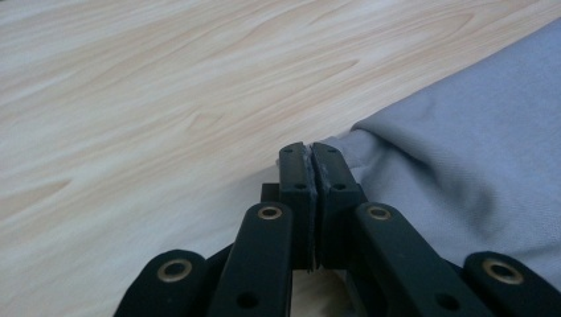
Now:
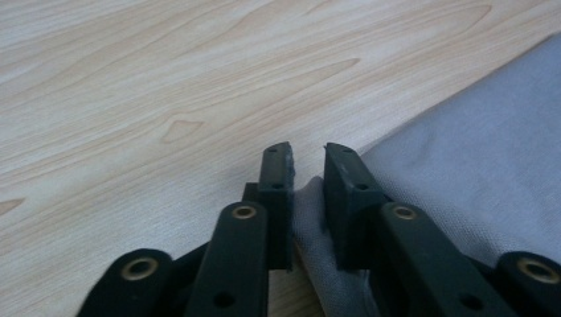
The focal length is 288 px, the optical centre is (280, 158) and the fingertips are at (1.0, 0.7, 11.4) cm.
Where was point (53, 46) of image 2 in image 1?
[90, 55]
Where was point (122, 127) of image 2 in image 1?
[152, 120]
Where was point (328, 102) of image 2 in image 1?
[332, 96]
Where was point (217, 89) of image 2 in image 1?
[234, 87]
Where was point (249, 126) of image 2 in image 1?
[263, 117]
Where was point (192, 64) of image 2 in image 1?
[211, 67]
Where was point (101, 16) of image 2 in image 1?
[131, 29]
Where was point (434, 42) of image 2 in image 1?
[423, 45]
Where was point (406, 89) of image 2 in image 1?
[400, 84]
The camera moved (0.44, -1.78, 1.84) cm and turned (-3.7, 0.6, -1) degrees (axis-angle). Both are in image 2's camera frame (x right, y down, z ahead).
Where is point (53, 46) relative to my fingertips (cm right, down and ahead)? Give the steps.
Same point in image 1: (90, 55)
Lens distortion: small
Without the rotation = (90, 55) rotated by (3.7, -0.6, 1) degrees = (83, 29)
Parallax in x = 83 − 53 = 30 px
Pixels from centre = 83 − 280 = -197 px
Depth = (focal length × move right − pixels from centre × move ahead) / parallax = (288 × 0.44 − (-197) × 1.84) / 30 = (126.72 − (-362.48)) / 30 = 489.2 / 30 = 16.3 cm
Right of the camera ≈ -13.0 cm
Down from the camera ≈ -6.4 cm
Offset = (right, down, depth) − fingertips = (-13.0, -6.4, 16.3) − (1.0, 0.7, 11.4) = (-14.0, -7.1, 4.9) cm
Would closing now pinch that exact spot? no
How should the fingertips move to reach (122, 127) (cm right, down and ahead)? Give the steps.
Same point in image 1: (152, 120)
Lens distortion: small
Without the rotation = (152, 120) rotated by (3.7, -0.6, 1) degrees = (148, 98)
Parallax in y = 98 − 127 = -29 px
Pixels from centre = 98 − 158 = -60 px
Depth = (focal length × move down − pixels from centre × move ahead) / parallax = (288 × (-1.78) − (-60) × 1.84) / (-29) = (-512.64 − (-110.4)) / (-29) = -402.24 / (-29) = 13.9 cm
Right of the camera = (x − centre x) × depth / focal length = (122 − 280) × 13.9 / 288 = -7.6 cm
Down from the camera = (y − centre y) × depth / focal length = (127 − 158) × 13.9 / 288 = -1.5 cm
Offset = (right, down, depth) − fingertips = (-7.6, -1.5, 13.9) − (1.0, 0.7, 11.4) = (-8.6, -2.2, 2.5) cm
Would closing now pinch that exact spot? no
